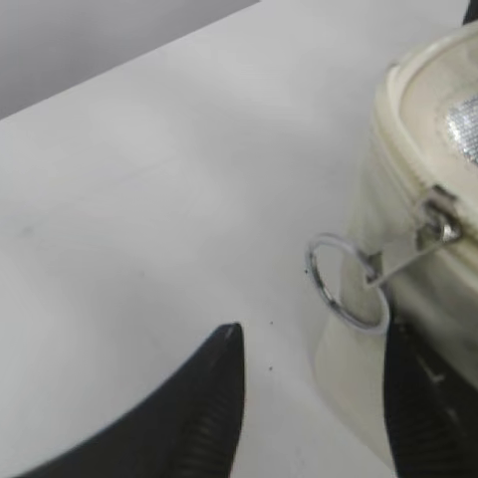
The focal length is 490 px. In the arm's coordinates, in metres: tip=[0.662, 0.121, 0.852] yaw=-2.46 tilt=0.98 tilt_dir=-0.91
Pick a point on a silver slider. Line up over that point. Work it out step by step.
Silver slider: pixel (438, 224)
Going straight down, the gripper lands at: (302, 448)
Gap right in the image: about 0.023 m
Gap up in the image: about 0.015 m
Image right, in the arm's axes = (cos(yaw), sin(yaw)) = (cos(-2.46), sin(-2.46)) = (-0.777, -0.630)
Image up, in the arm's axes = (-sin(yaw), cos(yaw)) = (0.630, -0.777)
Move = gap right * image right + gap up * image up = 0.023 * (-0.777, -0.630) + 0.015 * (0.630, -0.777) = (-0.008, -0.026) m
New position = tip + move = (0.662, 0.121) + (-0.008, -0.026) = (0.654, 0.095) m
Distance to move = sqrt((-0.008)^2 + (-0.026)^2) = 0.027 m
Lined up before moving (within 0.02 m)? 0.027 >= 0.02, so no
